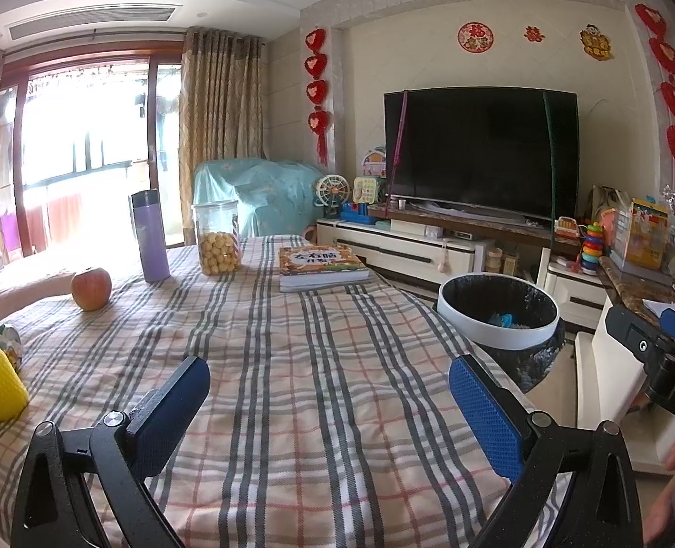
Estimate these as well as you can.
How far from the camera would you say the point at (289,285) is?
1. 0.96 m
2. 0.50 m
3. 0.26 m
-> 2.
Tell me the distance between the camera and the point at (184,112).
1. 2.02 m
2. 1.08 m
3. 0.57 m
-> 1.
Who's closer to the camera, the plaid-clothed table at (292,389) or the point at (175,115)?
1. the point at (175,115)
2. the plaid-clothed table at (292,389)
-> 2.
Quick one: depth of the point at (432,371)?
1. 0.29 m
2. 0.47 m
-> 1.
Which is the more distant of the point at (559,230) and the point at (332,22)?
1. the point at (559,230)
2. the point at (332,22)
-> 2.
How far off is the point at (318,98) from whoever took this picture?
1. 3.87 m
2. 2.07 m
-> 2.
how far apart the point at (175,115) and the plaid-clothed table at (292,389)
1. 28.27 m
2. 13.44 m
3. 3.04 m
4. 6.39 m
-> 3.
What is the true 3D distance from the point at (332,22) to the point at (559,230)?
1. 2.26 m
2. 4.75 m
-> 1.
